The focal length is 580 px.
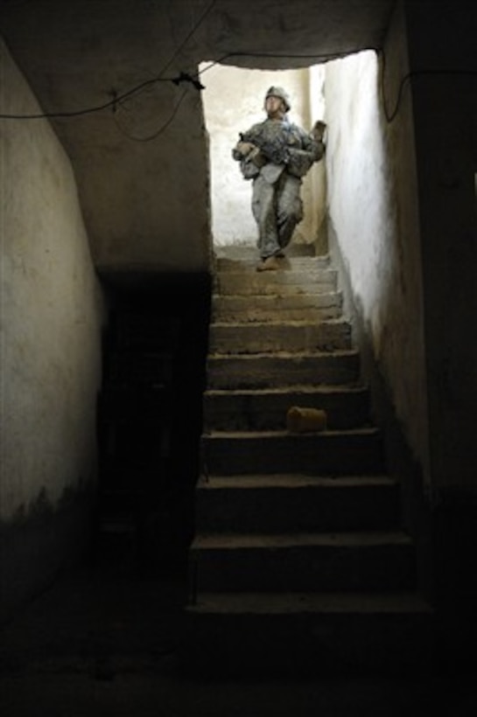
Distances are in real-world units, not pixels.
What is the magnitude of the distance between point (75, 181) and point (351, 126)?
233 cm

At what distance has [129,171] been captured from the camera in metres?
4.73

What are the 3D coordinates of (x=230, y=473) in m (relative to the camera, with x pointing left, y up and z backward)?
(0.05, -0.78, -3.93)

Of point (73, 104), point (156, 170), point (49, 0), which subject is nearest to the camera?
point (49, 0)

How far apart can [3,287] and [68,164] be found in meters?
1.71

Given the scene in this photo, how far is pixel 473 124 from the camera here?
2.95m

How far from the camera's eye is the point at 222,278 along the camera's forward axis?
5.99 m

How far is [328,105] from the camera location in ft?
21.2

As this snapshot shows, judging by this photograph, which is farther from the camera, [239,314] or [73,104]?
[239,314]

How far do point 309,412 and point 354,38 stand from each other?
2371 millimetres

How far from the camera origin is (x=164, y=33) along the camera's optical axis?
342 centimetres

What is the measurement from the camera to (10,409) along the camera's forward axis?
131 inches

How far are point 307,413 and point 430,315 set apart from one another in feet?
4.56

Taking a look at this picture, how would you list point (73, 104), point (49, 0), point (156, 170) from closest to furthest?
point (49, 0)
point (73, 104)
point (156, 170)

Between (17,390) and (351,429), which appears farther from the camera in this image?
(351,429)

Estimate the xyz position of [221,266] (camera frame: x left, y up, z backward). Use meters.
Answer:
(0.18, 0.99, -6.25)

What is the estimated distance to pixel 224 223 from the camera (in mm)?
8375

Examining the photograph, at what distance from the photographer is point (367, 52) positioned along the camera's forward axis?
13.6ft

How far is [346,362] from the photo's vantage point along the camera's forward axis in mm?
4758

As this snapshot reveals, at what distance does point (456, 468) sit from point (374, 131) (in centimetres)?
236

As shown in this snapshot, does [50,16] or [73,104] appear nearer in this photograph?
[50,16]

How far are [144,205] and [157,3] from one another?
6.38ft

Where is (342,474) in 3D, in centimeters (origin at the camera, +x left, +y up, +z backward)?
(-69, -77, -385)
